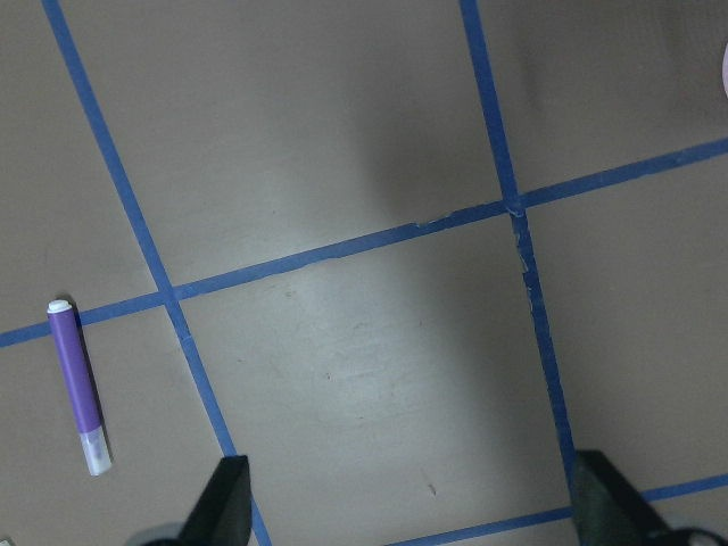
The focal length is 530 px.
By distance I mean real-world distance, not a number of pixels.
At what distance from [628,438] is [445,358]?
0.482ft

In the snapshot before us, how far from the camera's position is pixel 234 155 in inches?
13.23

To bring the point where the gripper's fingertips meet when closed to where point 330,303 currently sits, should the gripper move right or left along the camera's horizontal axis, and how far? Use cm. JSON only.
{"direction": "left", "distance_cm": 3.7}

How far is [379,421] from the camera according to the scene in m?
0.383

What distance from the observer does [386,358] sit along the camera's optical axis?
1.213ft

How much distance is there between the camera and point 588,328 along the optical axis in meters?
0.359

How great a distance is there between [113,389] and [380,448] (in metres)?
0.200

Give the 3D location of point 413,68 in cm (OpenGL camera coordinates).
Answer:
(2.8, 12.5, -31.9)

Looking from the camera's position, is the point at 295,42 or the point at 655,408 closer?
the point at 295,42

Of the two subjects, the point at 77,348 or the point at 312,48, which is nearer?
the point at 312,48

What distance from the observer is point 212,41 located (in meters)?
0.319

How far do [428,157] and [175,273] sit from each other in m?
0.185

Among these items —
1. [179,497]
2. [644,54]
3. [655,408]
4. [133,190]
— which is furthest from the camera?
[179,497]

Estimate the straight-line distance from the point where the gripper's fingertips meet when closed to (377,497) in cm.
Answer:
26.5

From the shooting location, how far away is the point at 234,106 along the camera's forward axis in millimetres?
328

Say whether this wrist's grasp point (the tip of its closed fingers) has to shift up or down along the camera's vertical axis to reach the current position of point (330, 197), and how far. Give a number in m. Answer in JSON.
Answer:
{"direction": "up", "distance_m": 0.108}

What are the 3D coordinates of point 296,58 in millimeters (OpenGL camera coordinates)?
(-43, 131, -320)

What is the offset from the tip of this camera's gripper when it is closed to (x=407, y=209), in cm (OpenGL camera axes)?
(1.4, 10.0, -18.1)

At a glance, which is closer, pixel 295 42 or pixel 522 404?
pixel 295 42

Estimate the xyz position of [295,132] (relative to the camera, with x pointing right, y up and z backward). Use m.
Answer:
(-0.045, 0.090, -0.331)

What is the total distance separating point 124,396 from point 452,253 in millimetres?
257

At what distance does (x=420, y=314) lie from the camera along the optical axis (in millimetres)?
360

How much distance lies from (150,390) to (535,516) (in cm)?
30.2

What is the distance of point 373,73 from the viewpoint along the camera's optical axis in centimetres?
32.0

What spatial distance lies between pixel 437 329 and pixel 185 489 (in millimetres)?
230

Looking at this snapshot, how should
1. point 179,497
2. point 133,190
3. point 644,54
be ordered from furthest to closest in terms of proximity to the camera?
point 179,497 > point 133,190 > point 644,54

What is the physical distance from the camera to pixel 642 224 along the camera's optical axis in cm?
33.9
